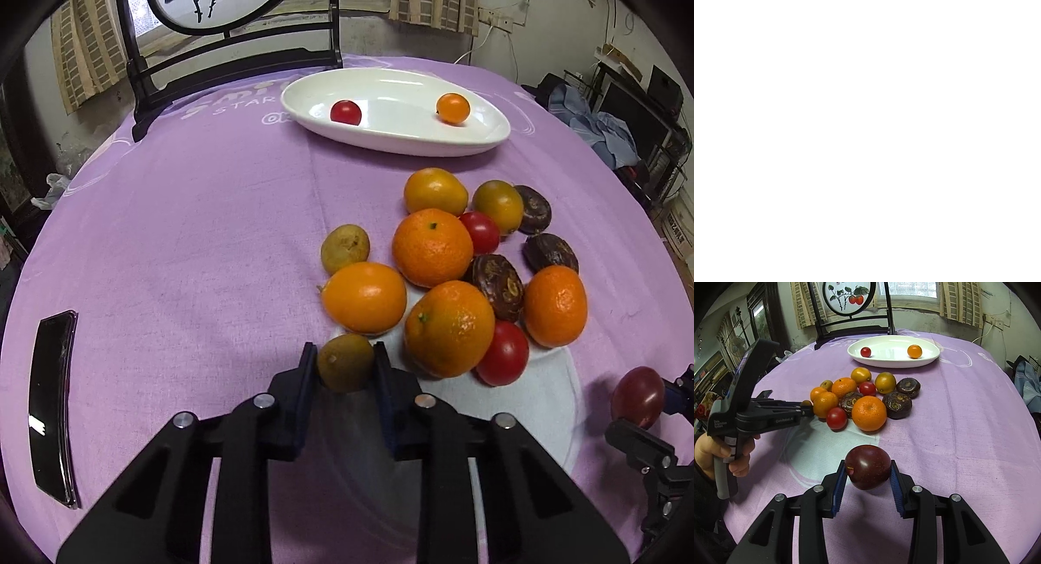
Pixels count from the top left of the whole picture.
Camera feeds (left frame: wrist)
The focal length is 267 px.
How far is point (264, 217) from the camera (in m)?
0.17
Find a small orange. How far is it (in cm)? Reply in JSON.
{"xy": [452, 108], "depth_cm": 22.7}
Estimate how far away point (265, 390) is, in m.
0.12
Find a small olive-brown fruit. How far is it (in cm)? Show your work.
Position in the image: (344, 362)
Endpoints: (345, 334), (345, 393)
Span in the image = 393 − 334 = 59 px
Physical span ≈ 2.5 cm
Depth = focal length × physical span ÷ span in the image = 267 × 2.5 ÷ 59 = 11.3 cm
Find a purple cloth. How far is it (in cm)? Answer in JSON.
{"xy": [195, 242], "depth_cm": 16.3}
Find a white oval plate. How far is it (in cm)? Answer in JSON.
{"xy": [390, 139], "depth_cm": 17.4}
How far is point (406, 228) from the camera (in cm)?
13.1
